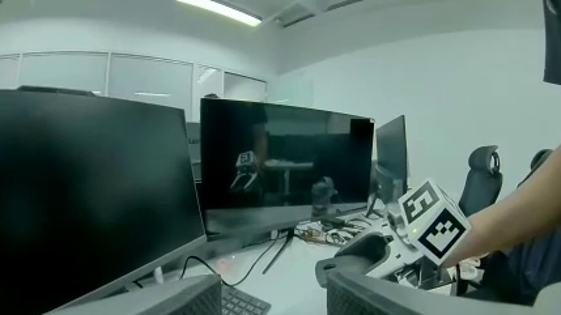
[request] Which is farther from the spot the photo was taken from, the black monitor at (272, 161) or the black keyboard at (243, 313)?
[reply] The more distant is the black monitor.
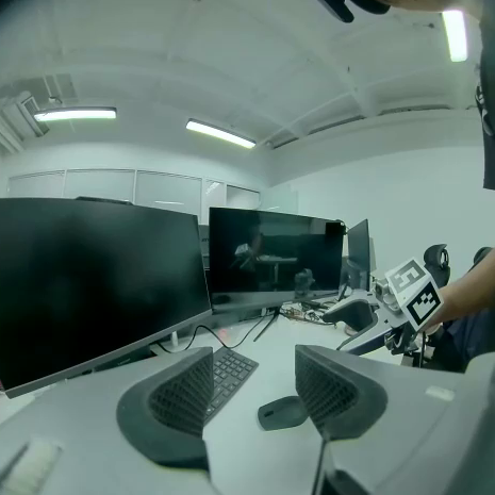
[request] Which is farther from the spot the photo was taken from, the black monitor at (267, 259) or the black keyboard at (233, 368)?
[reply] The more distant is the black monitor.
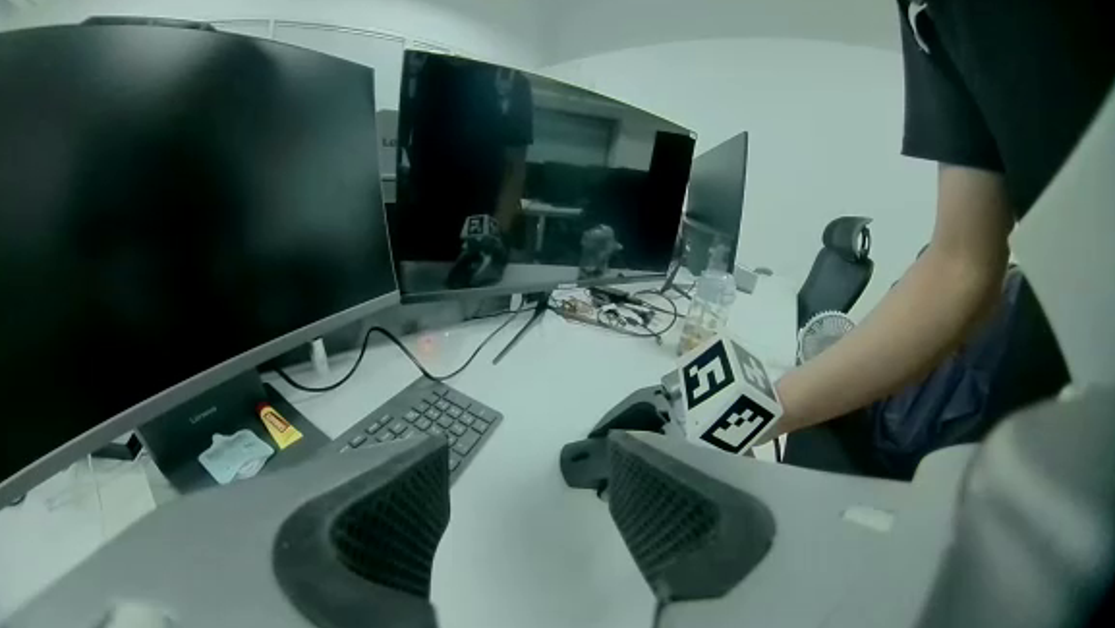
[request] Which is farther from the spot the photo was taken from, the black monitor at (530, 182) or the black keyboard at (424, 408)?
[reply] The more distant is the black monitor.
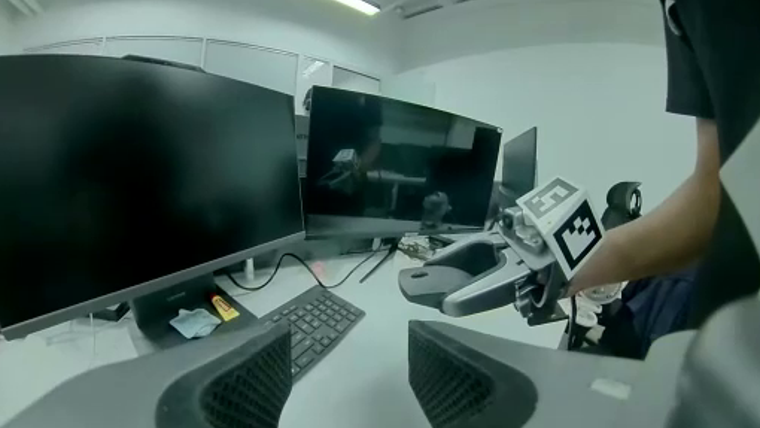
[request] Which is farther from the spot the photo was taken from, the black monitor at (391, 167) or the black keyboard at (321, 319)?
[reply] The more distant is the black monitor.
